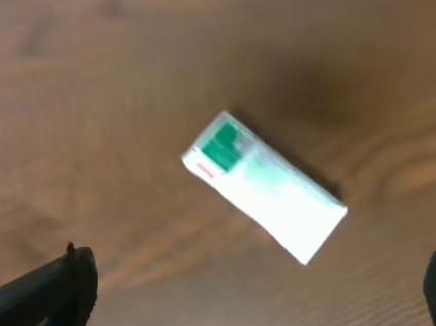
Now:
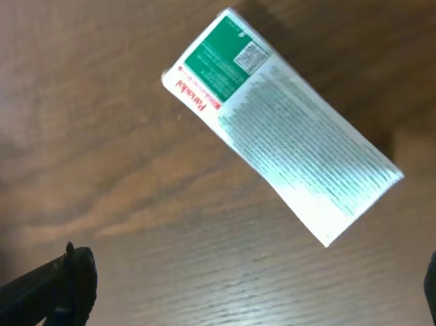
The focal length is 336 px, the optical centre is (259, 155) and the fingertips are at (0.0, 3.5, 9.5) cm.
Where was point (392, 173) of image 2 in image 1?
[342, 208]
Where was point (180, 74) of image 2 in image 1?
[196, 156]
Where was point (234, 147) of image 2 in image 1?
[237, 202]
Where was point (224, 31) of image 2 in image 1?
[225, 127]
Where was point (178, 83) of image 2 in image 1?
[194, 162]
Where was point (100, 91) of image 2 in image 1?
[125, 172]
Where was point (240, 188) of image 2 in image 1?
[239, 236]
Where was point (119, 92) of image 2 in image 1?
[141, 172]
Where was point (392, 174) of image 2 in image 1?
[342, 209]
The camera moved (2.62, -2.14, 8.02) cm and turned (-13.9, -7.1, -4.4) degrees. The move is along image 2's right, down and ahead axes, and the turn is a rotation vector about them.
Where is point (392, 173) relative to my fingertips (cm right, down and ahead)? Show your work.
In image 1: (342, 208)
Lens distortion: small
With the camera's turn undone = (342, 208) rotated by (13.9, 7.1, 4.4) degrees = (385, 134)
Parallax in y = 134 - 173 = -39 px
Pixels from centre = 134 - 155 = -21 px
Depth = (focal length * move down - pixels from centre * move ahead) / parallax = (336 * (-2.14) - (-21) * 8.02) / (-39) = (-719.04 - (-168.42)) / (-39) = -550.62 / (-39) = 14.1 cm
Right of the camera = (x - centre x) * depth / focal length = (392 - 259) * 14.1 / 336 = 5.6 cm
Down from the camera = (y - centre y) * depth / focal length = (173 - 155) * 14.1 / 336 = 0.8 cm
From the fingertips = (right, down, depth) - fingertips = (5.6, 0.8, 14.1) - (0.0, 3.5, 9.5) = (5.6, -2.7, 4.6) cm
Is that point where the fingertips would close? no
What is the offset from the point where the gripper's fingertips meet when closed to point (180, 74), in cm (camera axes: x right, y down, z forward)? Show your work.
In image 1: (196, 156)
Lens distortion: small
With the camera's turn undone = (196, 156) rotated by (13.9, 7.1, 4.4) degrees = (241, 70)
Parallax in x = 241 - 180 = 61 px
Pixels from centre = 241 - 259 = -18 px
Depth = (focal length * move right - pixels from centre * move ahead) / parallax = (336 * 2.62 - (-18) * 8.02) / 61 = (880.32 - (-144.36)) / 61 = 1024.68 / 61 = 16.8 cm
Right of the camera = (x - centre x) * depth / focal length = (180 - 259) * 16.8 / 336 = -4.0 cm
Down from the camera = (y - centre y) * depth / focal length = (74 - 155) * 16.8 / 336 = -4.0 cm
From the fingertips = (right, down, depth) - fingertips = (-4.0, -4.0, 16.8) - (0.0, 3.5, 9.5) = (-4.0, -7.5, 7.3) cm
Is that point where the fingertips would close? no
